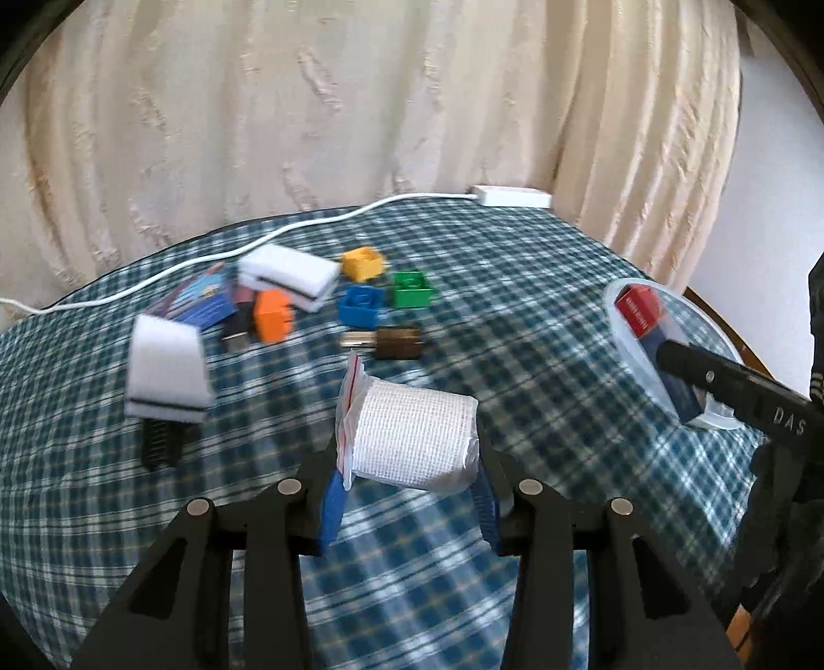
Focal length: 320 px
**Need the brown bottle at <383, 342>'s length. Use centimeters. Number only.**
6.2

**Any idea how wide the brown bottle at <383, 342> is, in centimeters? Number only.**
2.4

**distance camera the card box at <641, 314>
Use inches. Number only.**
5.8

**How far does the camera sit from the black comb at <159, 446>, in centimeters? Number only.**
14.9

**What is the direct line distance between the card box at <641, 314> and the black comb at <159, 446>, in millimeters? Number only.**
309

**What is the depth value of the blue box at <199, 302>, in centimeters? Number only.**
21.4

